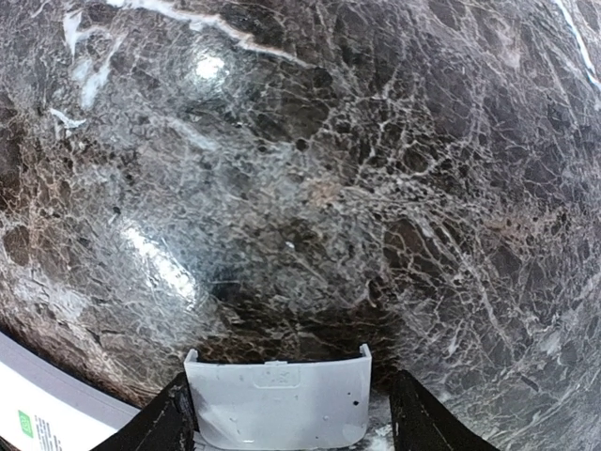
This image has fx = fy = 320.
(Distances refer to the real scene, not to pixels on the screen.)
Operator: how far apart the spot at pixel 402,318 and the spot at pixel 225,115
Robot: About 8.0 cm
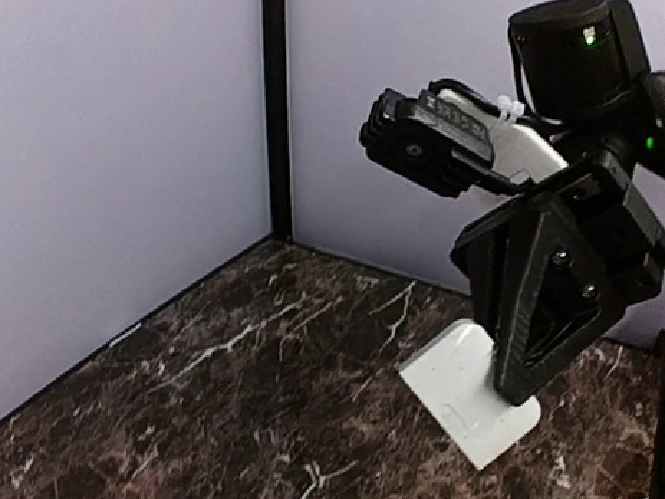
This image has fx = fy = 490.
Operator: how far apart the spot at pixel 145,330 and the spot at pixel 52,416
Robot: About 19.8 cm
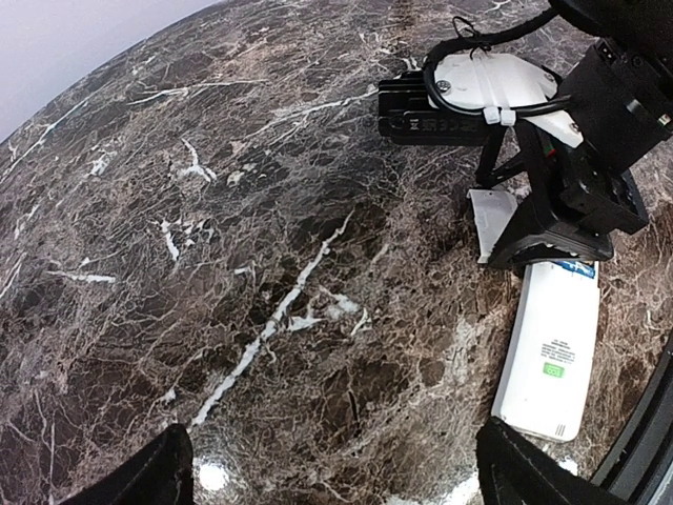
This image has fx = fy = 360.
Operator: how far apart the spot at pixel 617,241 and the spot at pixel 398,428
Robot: About 22.3 cm
